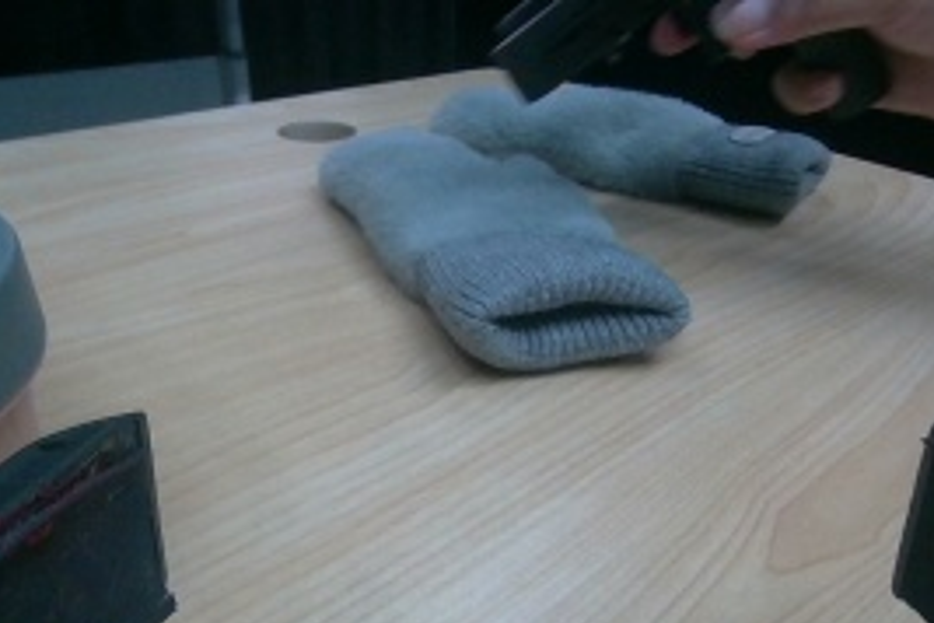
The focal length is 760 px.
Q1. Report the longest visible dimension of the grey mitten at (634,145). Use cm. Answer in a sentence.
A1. Measured end to end, the grey mitten at (634,145) is approximately 21.4 cm.

